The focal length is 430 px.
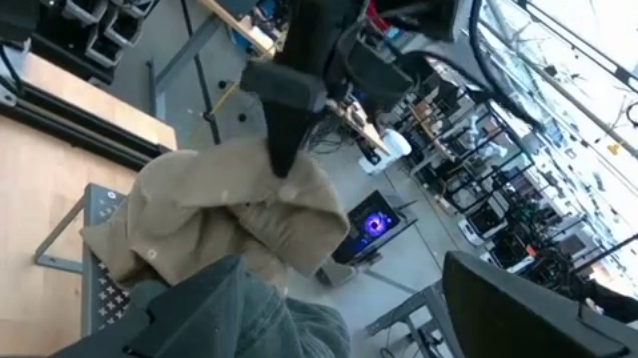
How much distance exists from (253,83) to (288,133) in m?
0.07

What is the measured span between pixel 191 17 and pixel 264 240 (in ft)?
12.81

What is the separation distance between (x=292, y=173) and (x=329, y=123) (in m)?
2.69

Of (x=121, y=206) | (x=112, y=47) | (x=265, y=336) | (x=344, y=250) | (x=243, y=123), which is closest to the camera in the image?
(x=265, y=336)

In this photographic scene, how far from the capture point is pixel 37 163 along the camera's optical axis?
582 millimetres

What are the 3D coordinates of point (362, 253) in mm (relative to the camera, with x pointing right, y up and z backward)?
(290, -500, -2879)

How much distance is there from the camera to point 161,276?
380mm

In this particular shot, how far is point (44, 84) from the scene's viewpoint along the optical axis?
0.68m

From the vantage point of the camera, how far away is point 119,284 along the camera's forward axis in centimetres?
38.1

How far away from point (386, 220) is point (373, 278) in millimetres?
995

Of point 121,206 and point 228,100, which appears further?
point 228,100

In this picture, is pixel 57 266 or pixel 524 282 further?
pixel 57 266

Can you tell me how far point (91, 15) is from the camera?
2.02 meters

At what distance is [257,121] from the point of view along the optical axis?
368.9cm

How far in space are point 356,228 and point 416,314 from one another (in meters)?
0.74

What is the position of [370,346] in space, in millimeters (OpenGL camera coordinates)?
(341, -1112, -2818)

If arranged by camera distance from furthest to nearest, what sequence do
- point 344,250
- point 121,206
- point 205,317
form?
1. point 344,250
2. point 121,206
3. point 205,317

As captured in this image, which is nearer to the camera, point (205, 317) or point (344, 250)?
point (205, 317)

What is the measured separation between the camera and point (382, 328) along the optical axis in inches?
116.71

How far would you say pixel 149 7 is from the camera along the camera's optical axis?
6.993ft

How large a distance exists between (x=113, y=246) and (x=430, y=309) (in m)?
2.52

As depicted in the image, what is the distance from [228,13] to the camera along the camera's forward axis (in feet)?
7.27

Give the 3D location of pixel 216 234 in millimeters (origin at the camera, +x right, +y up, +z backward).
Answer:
(-96, -52, -395)
